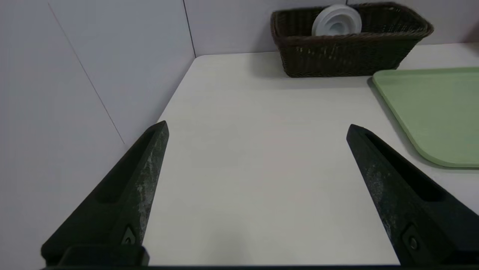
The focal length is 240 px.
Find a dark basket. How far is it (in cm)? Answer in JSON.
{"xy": [354, 54], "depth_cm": 47.7}
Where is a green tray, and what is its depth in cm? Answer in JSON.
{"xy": [431, 96], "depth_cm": 43.7}
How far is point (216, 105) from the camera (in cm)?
48.8
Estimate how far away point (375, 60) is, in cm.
48.6
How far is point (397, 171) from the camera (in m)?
0.088
